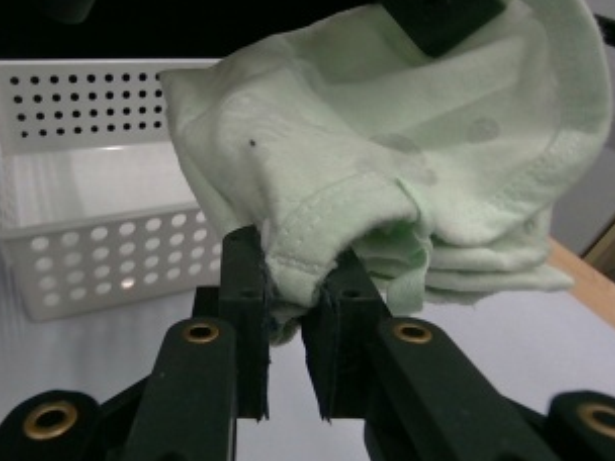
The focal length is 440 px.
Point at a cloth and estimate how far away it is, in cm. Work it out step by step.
Pixel: (391, 152)
Opposite edges: (194, 192), (609, 122)
Apparent span = √((609 - 194)² + (192 - 122)²) = 421 px
Real span ≈ 10.8 cm
Depth = focal length × real span / apparent span = 440 × 10.8 / 421 = 11.3 cm
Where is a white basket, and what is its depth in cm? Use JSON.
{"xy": [112, 197], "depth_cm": 36.4}
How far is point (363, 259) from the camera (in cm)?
11.0
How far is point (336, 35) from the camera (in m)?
0.139
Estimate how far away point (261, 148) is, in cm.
10.9
